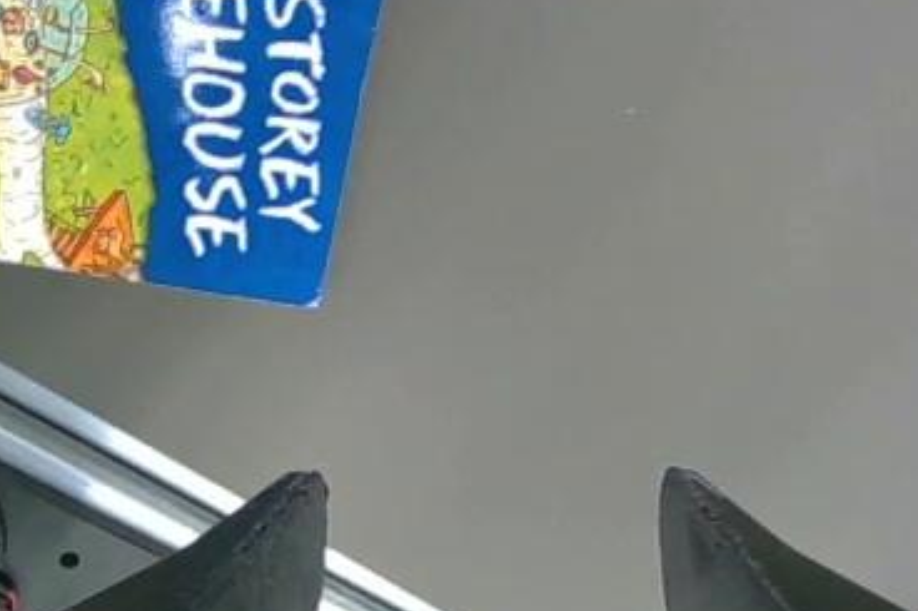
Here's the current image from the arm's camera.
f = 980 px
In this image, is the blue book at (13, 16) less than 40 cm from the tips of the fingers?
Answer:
yes
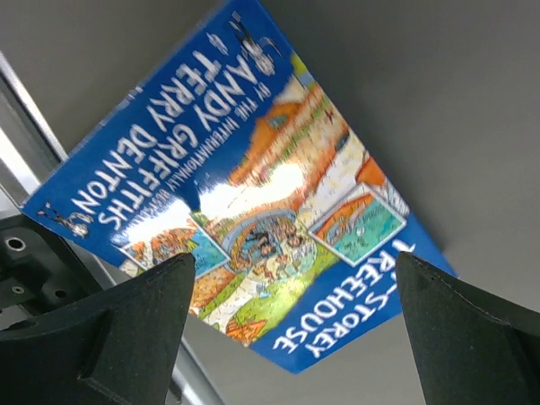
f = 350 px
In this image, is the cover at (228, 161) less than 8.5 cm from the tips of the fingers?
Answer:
yes
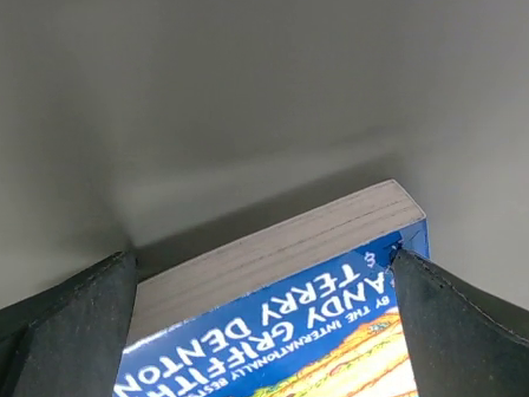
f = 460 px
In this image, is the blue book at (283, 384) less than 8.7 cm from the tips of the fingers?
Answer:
yes
